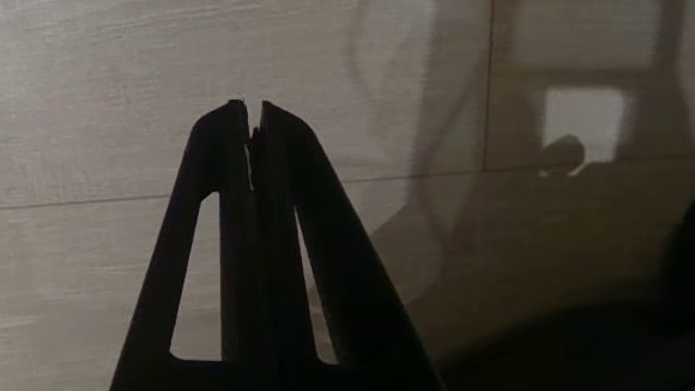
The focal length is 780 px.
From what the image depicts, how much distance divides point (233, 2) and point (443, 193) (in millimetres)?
181

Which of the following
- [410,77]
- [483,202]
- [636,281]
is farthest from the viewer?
[636,281]

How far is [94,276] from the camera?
1.632ft

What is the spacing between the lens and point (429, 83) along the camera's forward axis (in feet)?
1.587

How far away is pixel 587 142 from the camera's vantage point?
0.519 m

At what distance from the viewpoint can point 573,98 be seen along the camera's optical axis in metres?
0.505

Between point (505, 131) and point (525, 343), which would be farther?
point (525, 343)

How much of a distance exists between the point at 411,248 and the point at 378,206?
3.9 cm

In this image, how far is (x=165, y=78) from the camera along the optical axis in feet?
1.484

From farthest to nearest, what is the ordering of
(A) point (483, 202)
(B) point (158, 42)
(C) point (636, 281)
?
1. (C) point (636, 281)
2. (A) point (483, 202)
3. (B) point (158, 42)

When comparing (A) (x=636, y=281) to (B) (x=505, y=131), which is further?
(A) (x=636, y=281)

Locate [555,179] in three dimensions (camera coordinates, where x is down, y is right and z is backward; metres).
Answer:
(-0.011, 0.126, -0.526)

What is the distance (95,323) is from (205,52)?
20.3 cm

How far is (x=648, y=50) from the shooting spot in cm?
50.0

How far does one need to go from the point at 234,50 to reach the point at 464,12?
0.134 m

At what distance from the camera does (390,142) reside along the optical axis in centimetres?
49.5

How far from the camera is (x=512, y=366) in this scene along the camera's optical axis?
21.30 inches

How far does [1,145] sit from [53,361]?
0.162m

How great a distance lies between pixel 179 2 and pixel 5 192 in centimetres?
16.4

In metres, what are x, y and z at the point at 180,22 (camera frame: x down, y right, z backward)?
(-0.101, -0.096, -0.440)

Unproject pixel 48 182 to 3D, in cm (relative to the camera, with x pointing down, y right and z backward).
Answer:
(-0.8, -18.7, -46.5)

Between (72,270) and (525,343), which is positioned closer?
(72,270)

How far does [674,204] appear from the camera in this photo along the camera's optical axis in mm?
548
